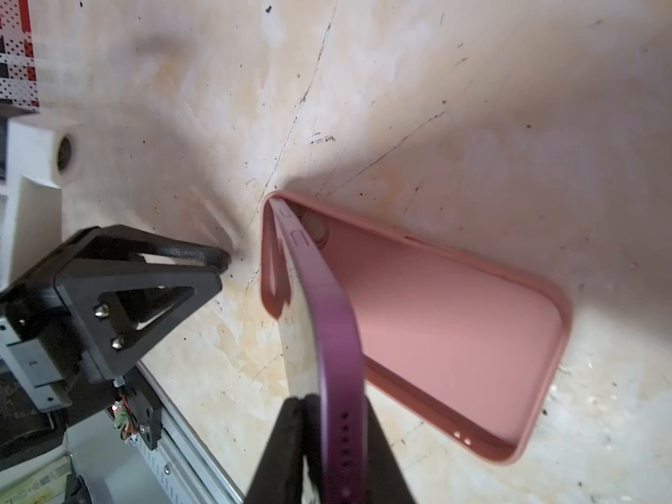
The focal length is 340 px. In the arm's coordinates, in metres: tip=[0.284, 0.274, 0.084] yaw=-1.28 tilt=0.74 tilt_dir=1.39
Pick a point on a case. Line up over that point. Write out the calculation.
Case: at (455, 334)
Going straight down, the gripper lands at: (425, 333)
Offset right in the picture ≈ 0.013 m
Offset up in the picture ≈ 0.004 m
Picture right, in the arm's axes = (cos(yaw), sin(yaw)) = (cos(-1.28), sin(-1.28)) = (0.287, -0.958)
Picture up, in the arm's axes = (-sin(yaw), cos(yaw)) = (0.958, 0.287)
Move = offset right * picture right + offset up * picture up = 0.013 * (0.287, -0.958) + 0.004 * (0.958, 0.287) = (0.008, -0.011) m
Goal = tip + move = (0.284, 0.274) + (0.008, -0.011) = (0.292, 0.263) m
Length of the move = sqrt(0.008^2 + (-0.011)^2) = 0.014 m
Lined up to begin with (within 0.02 m)? 0.014 < 0.02, so yes
